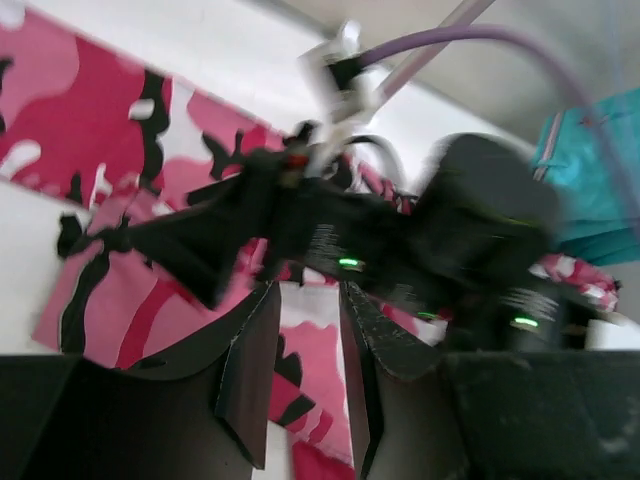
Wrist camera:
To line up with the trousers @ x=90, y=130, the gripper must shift left.
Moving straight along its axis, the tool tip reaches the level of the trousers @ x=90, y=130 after 259 mm.
